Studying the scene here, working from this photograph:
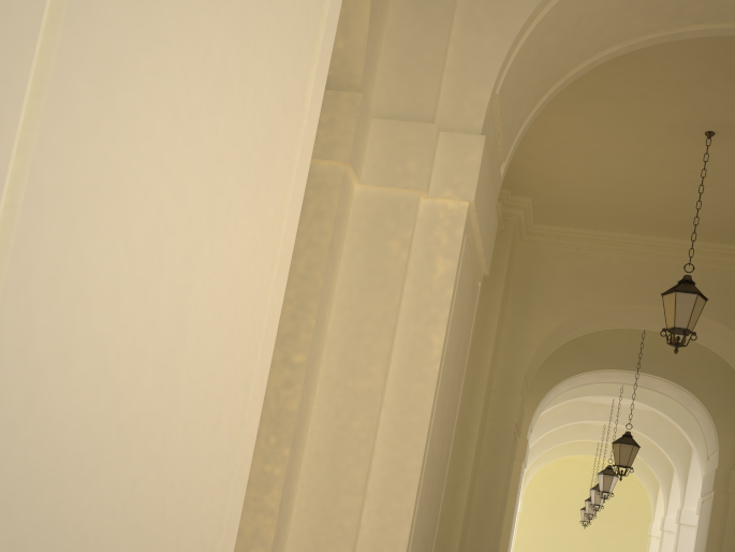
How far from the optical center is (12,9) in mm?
1384

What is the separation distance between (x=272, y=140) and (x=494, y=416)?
12.0 meters

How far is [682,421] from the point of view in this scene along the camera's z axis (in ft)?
74.8

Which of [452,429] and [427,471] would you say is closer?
[427,471]

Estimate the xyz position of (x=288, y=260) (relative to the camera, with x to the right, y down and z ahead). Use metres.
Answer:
(-0.22, -0.04, 2.66)

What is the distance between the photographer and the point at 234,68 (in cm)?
217

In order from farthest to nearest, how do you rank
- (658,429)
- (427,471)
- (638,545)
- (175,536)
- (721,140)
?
(638,545)
(658,429)
(721,140)
(427,471)
(175,536)

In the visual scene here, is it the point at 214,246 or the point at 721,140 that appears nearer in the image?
the point at 214,246

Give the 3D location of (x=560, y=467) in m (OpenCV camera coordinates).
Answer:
(8.25, 8.08, 39.34)

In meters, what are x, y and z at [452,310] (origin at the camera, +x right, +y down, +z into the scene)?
(0.53, 0.22, 5.94)

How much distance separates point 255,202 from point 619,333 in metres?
17.0

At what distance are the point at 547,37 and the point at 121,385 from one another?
5547mm

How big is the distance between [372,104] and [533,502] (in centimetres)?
3526

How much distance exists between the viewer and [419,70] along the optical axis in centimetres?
620

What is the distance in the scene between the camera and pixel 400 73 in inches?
245

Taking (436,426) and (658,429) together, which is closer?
(436,426)

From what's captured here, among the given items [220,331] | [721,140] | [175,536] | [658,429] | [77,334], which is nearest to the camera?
[77,334]

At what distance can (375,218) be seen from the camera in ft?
19.5

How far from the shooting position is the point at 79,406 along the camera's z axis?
1.63m

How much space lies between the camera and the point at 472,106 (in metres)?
6.17

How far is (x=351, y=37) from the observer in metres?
5.95

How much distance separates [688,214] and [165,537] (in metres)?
12.3

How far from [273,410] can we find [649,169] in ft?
26.7
